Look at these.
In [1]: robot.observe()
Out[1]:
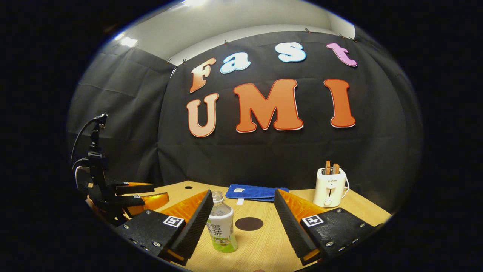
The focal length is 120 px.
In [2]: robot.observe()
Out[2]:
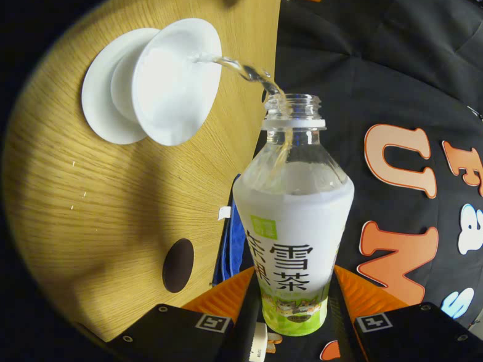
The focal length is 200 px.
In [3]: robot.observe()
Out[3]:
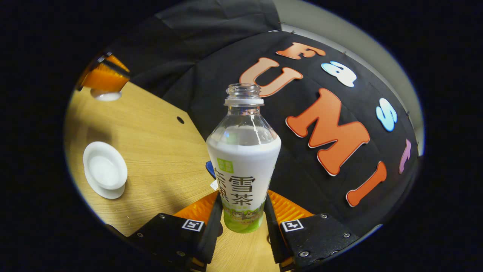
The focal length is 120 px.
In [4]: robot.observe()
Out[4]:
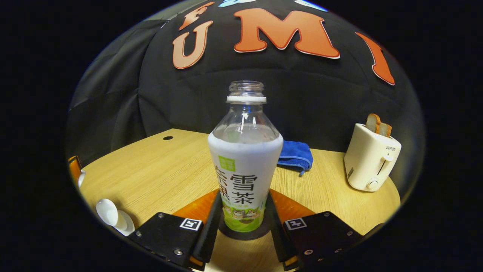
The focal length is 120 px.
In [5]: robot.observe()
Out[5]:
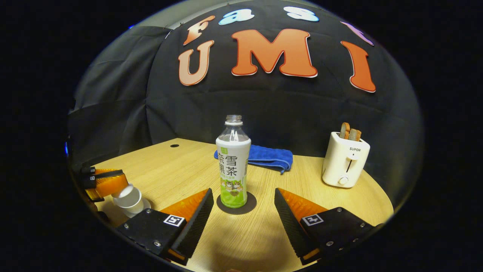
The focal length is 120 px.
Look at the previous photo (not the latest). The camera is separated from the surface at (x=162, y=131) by 693 mm.
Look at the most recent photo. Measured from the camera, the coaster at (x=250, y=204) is 243 mm away.
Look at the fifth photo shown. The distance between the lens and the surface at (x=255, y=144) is 549 mm.
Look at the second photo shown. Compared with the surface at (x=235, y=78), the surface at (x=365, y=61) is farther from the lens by 291 mm.
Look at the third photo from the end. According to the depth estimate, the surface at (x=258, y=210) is 112 mm from the camera.
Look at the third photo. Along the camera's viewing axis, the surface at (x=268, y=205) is 108 mm out.
